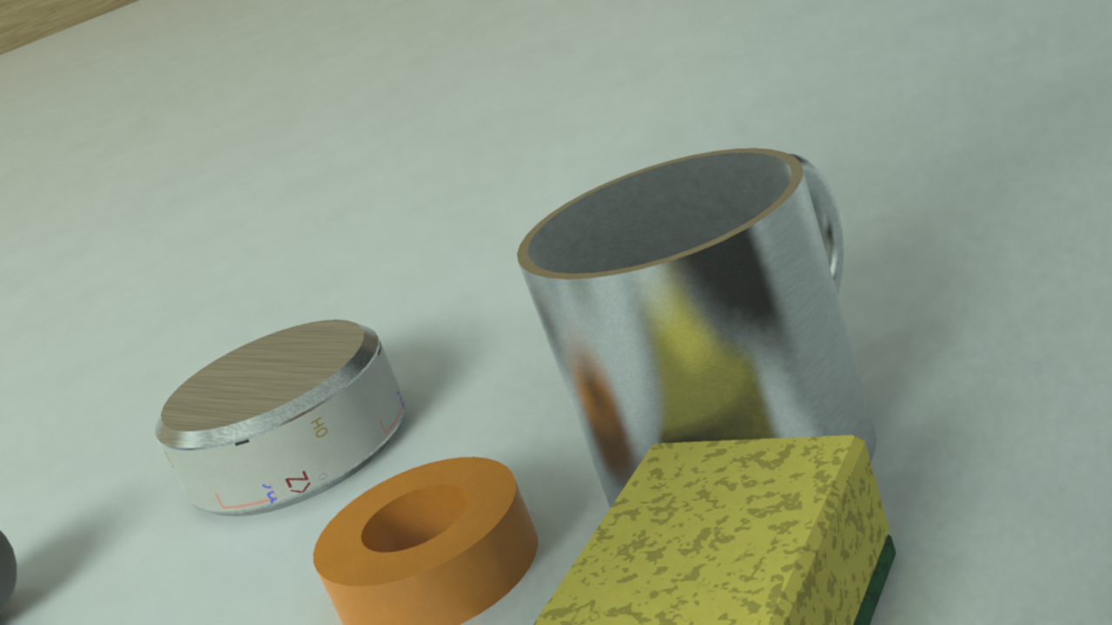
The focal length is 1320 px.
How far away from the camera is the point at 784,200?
0.32 meters

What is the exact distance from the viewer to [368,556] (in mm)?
362

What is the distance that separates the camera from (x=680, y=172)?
38.2 cm

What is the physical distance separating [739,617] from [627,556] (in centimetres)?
3.8

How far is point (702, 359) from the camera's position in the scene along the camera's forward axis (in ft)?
1.06

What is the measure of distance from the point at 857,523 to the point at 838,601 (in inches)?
0.84

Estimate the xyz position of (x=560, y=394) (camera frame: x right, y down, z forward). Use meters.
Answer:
(0.002, 0.028, 0.459)

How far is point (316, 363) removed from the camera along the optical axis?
18.24 inches

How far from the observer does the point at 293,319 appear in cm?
62.9

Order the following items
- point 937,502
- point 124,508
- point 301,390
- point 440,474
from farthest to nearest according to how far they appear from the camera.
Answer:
point 124,508
point 301,390
point 440,474
point 937,502

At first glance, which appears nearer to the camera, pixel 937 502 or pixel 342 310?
pixel 937 502

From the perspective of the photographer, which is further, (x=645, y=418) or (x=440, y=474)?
(x=440, y=474)

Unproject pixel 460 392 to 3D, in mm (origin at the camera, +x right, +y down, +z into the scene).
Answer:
(-35, 30, 488)

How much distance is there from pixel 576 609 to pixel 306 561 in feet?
0.51

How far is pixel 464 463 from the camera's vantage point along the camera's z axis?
15.46 inches

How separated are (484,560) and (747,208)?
12.4cm

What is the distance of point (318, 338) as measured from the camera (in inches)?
19.15
